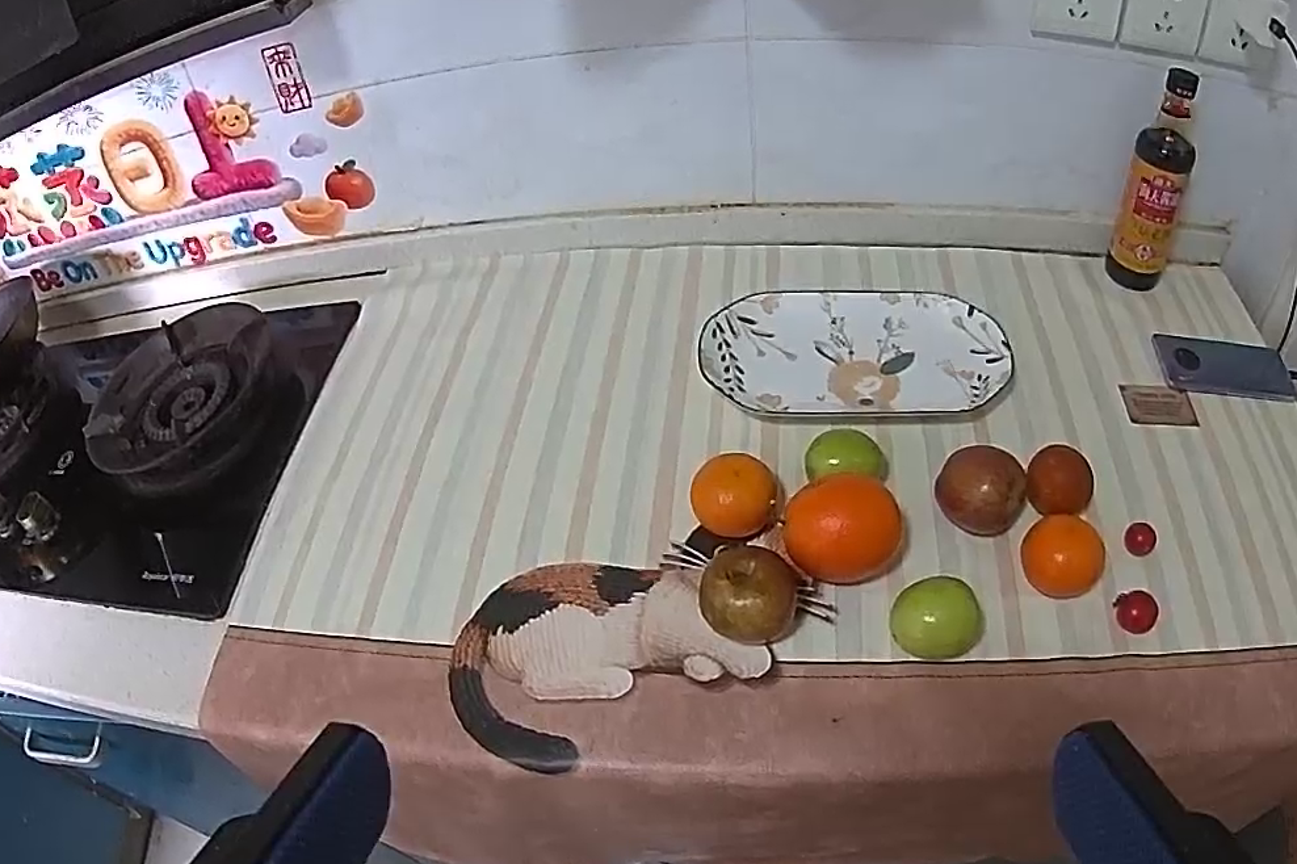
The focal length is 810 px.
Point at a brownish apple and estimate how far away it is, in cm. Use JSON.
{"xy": [751, 594], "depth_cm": 51.5}
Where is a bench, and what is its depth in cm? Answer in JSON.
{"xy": [818, 764], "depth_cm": 49.3}
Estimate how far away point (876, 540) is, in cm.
53.9
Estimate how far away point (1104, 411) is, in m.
0.660
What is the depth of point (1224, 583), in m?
0.545
